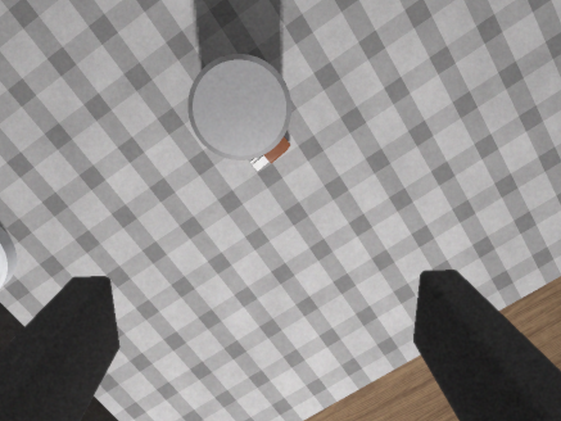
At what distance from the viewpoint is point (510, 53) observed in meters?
0.393

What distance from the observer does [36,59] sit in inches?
14.55

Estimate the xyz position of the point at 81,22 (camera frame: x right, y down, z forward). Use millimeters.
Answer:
(-179, -169, 363)

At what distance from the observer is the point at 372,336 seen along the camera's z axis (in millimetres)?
477

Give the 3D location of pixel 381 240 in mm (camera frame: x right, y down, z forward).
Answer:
(109, 32, 443)

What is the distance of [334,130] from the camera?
405 millimetres

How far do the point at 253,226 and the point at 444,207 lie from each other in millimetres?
202

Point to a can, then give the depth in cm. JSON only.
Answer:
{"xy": [239, 107], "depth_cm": 28.6}

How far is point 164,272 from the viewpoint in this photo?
0.439 meters

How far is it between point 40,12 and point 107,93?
8.6 centimetres

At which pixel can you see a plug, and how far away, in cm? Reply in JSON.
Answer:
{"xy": [271, 154], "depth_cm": 39.3}

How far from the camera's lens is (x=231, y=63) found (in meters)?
0.278

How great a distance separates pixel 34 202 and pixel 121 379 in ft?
0.742

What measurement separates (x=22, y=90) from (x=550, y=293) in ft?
5.348

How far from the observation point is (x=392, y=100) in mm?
400

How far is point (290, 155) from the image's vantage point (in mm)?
410
